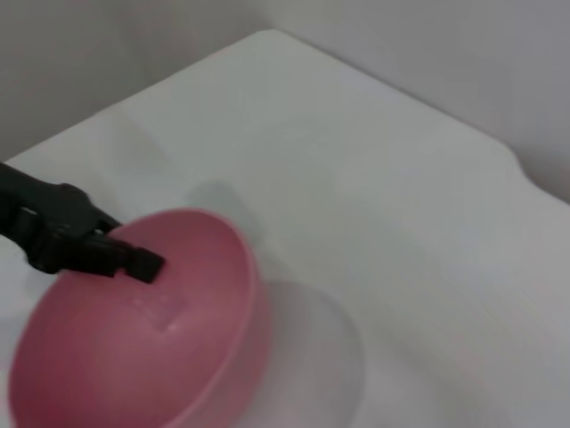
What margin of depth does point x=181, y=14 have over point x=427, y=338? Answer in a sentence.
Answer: The distance from the camera to point x=181, y=14 minus the distance to point x=427, y=338 comes out to 23.1 inches.
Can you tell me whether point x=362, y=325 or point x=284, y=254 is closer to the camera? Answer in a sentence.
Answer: Out of point x=362, y=325 and point x=284, y=254, closest to the camera is point x=362, y=325.
